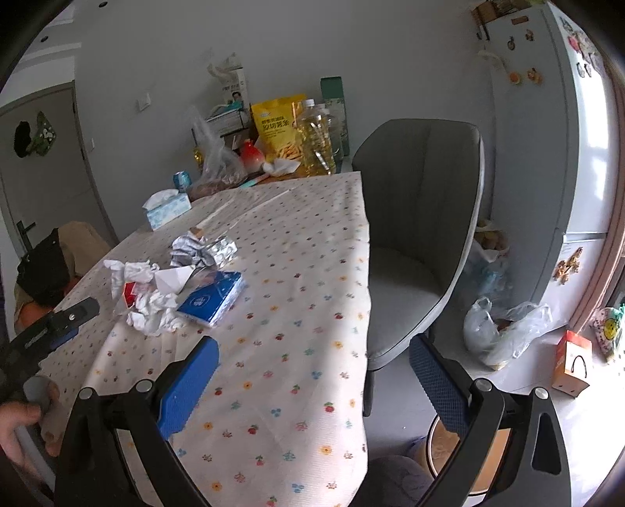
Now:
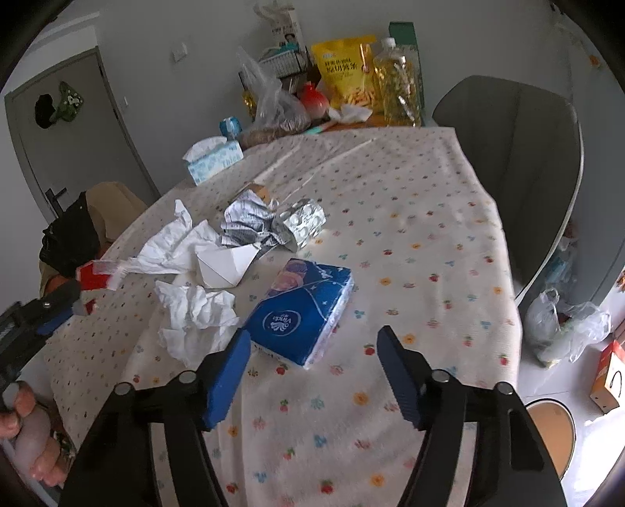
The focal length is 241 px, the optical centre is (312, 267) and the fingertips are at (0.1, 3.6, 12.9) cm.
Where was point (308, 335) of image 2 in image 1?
[213, 305]
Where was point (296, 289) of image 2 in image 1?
[210, 285]
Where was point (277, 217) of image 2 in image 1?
[205, 248]
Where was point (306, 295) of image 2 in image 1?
[214, 286]
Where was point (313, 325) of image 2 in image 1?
[215, 301]
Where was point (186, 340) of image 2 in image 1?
[146, 321]
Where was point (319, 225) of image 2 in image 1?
[232, 253]
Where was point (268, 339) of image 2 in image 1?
[191, 310]
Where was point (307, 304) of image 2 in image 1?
[214, 291]
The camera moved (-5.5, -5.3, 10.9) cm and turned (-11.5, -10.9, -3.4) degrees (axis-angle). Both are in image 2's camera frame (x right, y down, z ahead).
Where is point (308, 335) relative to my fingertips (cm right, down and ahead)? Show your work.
In image 1: (213, 305)
Lens distortion: small
With the camera's turn undone = (213, 305) rotated by (11.5, 10.9, 3.4) degrees = (263, 251)
Shift in y = 251 - 335 = -84 px
Pixels from centre = 251 - 267 = -16 px
Depth = (focal length * move down - pixels from centre * move ahead) / shift = (241 * (-5.3) - (-16) * 10.9) / (-84) = (-1277.3 - (-174.4)) / (-84) = -1102.9 / (-84) = 13.1 cm
Right of the camera = (x - centre x) * depth / focal length = (308 - 312) * 13.1 / 241 = -0.2 cm
Down from the camera = (y - centre y) * depth / focal length = (335 - 267) * 13.1 / 241 = 3.7 cm
Offset = (right, down, depth) - fingertips = (-0.2, 3.7, 13.1) - (0.1, 3.6, 12.9) = (-0.3, 0.1, 0.2) cm
Between the fingers? yes
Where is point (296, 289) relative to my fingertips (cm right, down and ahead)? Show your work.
In image 1: (210, 285)
Lens distortion: small
With the camera's turn undone = (210, 285) rotated by (11.5, 10.9, 3.4) degrees = (261, 232)
Shift in y = 232 - 289 = -57 px
Pixels from centre = 232 - 267 = -35 px
Depth = (focal length * move down - pixels from centre * move ahead) / shift = (241 * (-5.3) - (-35) * 10.9) / (-57) = (-1277.3 - (-381.5)) / (-57) = -895.8 / (-57) = 15.7 cm
Right of the camera = (x - centre x) * depth / focal length = (296 - 312) * 15.7 / 241 = -1.0 cm
Down from the camera = (y - centre y) * depth / focal length = (289 - 267) * 15.7 / 241 = 1.4 cm
Offset = (right, down, depth) - fingertips = (-1.0, 1.4, 15.7) - (0.1, 3.6, 12.9) = (-1.1, -2.2, 2.8) cm
Between the fingers? no
